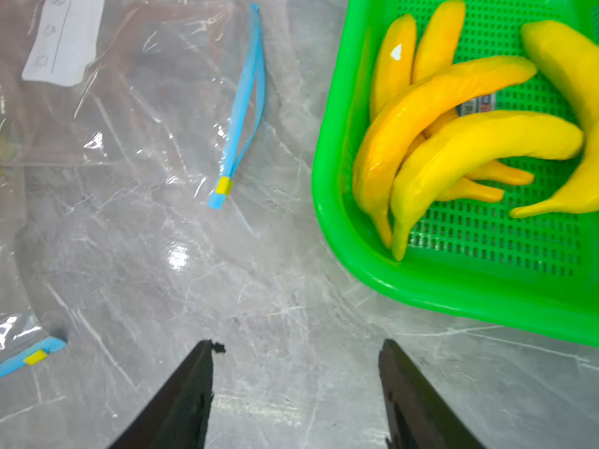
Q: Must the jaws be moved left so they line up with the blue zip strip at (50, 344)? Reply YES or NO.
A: YES
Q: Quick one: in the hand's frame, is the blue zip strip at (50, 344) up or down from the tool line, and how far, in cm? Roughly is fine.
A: 13 down
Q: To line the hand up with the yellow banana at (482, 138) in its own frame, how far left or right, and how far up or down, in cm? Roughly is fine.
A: 13 to the right, 3 up
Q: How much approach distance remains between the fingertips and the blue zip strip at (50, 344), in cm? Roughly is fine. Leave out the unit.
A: 10
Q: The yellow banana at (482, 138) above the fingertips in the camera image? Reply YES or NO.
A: YES
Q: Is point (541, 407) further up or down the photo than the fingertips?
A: down
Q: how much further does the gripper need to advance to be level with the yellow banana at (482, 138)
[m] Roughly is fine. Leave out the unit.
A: 0.13
